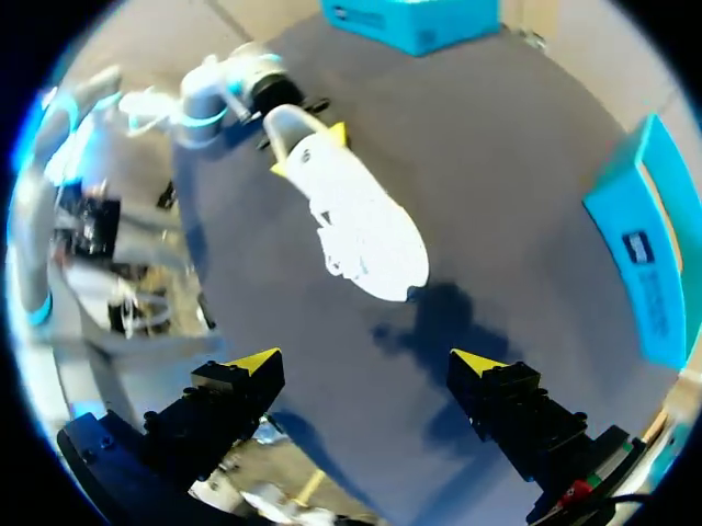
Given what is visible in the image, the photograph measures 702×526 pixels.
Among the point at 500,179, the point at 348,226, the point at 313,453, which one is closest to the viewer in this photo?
the point at 348,226

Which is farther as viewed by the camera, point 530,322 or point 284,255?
point 284,255

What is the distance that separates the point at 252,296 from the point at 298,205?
17.1cm

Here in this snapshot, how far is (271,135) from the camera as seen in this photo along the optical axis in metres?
0.24

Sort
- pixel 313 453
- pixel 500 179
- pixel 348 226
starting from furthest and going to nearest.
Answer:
pixel 313 453 > pixel 500 179 > pixel 348 226

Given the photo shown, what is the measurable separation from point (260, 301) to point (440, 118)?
0.42 m

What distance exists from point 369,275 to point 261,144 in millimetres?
270

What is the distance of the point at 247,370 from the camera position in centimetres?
7.8

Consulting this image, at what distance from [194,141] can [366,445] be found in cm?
65.6

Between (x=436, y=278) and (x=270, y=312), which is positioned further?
(x=270, y=312)

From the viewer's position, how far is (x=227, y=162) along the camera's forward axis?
40.2cm

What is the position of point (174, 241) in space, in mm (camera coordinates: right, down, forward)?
(-1770, -259, 1580)

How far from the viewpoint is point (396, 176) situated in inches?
12.06

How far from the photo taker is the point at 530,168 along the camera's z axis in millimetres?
255

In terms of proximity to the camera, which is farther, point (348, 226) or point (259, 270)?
point (259, 270)

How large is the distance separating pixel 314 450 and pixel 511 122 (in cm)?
66.2

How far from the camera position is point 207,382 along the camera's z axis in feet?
0.21

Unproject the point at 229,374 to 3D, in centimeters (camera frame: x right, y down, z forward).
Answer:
(-5.3, 4.1, 7.2)

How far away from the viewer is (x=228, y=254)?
0.38m

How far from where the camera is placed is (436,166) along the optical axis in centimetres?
29.3

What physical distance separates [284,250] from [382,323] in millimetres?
186

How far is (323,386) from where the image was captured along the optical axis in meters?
0.32

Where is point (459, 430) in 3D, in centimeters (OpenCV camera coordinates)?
(13.8, 24.0, 26.3)
